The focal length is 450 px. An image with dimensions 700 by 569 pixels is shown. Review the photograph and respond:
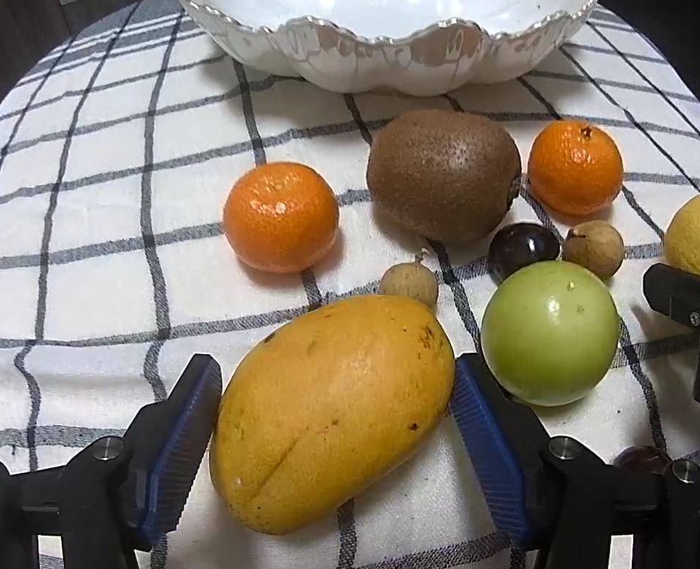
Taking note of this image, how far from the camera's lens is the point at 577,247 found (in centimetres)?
16.6

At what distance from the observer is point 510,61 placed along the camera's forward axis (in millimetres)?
199

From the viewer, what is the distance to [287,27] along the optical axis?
6.84 inches

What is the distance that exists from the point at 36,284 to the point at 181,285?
81 mm

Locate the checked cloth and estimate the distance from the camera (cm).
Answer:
[64,219], 20.1 cm

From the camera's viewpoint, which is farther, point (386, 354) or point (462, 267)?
point (462, 267)

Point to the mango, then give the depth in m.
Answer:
(333, 411), 0.099 m

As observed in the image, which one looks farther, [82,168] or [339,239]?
[82,168]

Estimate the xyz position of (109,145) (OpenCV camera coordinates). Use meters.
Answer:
(-0.146, -0.082, 0.232)

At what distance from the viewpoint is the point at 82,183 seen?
0.706ft

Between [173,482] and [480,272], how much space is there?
14.3 cm

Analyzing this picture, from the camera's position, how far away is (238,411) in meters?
0.105

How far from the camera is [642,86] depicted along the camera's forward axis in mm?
262

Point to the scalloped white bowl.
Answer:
(558,5)

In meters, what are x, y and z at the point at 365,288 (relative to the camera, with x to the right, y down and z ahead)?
(0.006, 0.002, 0.178)

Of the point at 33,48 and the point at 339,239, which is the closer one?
the point at 339,239

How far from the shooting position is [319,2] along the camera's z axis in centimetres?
31.3

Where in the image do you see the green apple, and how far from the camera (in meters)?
(551,332), 0.121 meters

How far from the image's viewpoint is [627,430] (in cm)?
13.9

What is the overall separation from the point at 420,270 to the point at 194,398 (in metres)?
0.094

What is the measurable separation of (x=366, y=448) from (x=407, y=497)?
0.160 feet

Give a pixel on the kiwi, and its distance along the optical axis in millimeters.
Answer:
(442, 175), 155 millimeters
